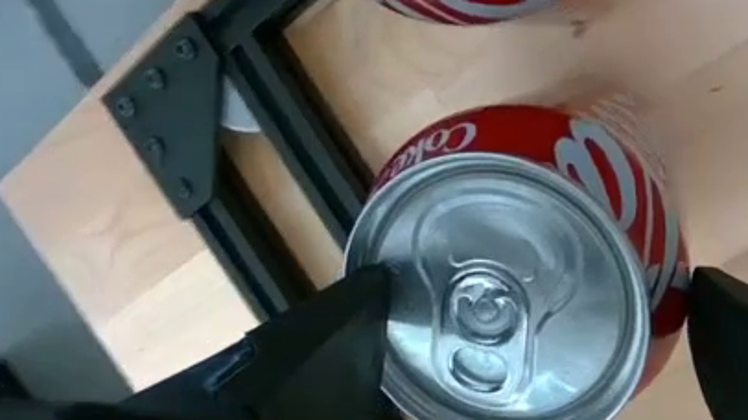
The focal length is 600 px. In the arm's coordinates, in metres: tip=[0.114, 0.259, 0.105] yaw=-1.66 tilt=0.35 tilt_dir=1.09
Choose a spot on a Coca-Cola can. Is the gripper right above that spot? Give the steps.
Coca-Cola can: at (518, 225)
Where the gripper would land: (519, 297)
Offset right in the picture ≈ 0.001 m
Offset up in the picture ≈ 0.014 m
Picture right, in the arm's axes = (cos(yaw), sin(yaw)) = (cos(-1.66), sin(-1.66)) = (-0.089, -0.996)
Picture up, in the arm's axes = (-sin(yaw), cos(yaw)) = (0.996, -0.089)
Move = offset right × picture right + offset up × picture up = 0.001 × (-0.089, -0.996) + 0.014 × (0.996, -0.089) = (0.014, -0.002) m
Goal = tip + move = (0.114, 0.259) + (0.014, -0.002) = (0.128, 0.257) m
Distance to move = √(0.014² + (-0.002)²) = 0.014 m
Lined up (within 0.02 m)? 0.014 < 0.02, so yes
